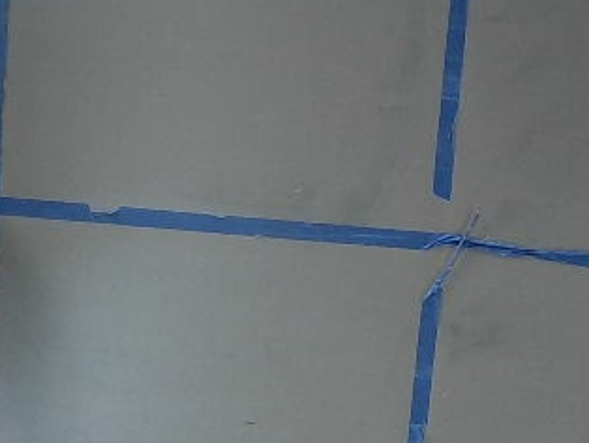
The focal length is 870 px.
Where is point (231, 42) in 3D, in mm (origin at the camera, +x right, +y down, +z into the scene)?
(-33, -94, 469)

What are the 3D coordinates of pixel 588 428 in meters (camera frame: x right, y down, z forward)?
(0.161, 0.113, 0.466)

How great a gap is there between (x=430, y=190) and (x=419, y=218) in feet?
0.053

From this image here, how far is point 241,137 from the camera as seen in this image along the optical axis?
47.1 centimetres

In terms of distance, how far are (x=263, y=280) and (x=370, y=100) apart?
0.367 feet

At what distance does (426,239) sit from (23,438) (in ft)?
0.814

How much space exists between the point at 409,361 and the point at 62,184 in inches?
8.29

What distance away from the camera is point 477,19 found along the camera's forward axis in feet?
1.519

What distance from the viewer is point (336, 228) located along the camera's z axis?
47.0cm

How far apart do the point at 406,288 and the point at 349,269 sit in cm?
3.2

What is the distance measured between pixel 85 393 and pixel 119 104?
0.520 ft

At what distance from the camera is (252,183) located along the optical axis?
47.1 centimetres

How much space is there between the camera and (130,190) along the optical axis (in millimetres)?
474

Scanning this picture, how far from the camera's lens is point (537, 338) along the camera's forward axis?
0.466 metres

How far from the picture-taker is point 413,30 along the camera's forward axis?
1.525 feet

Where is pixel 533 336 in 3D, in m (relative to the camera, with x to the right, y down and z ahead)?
(0.130, 0.063, 0.466)

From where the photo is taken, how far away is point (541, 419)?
18.39 inches

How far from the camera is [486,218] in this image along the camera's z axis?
46.6 cm
